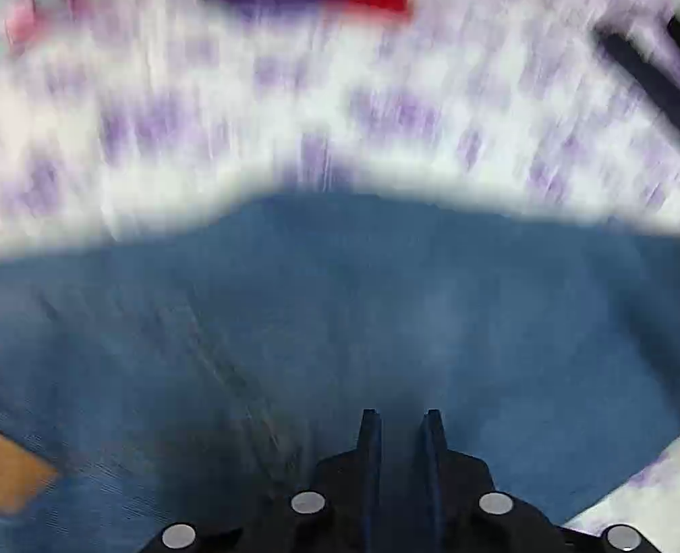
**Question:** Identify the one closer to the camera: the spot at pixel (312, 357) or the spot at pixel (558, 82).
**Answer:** The spot at pixel (312, 357)

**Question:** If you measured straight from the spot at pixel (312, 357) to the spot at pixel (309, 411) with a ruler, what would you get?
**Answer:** 20 mm

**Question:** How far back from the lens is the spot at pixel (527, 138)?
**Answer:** 280 mm

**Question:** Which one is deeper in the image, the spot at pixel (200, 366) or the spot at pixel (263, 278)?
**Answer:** The spot at pixel (263, 278)

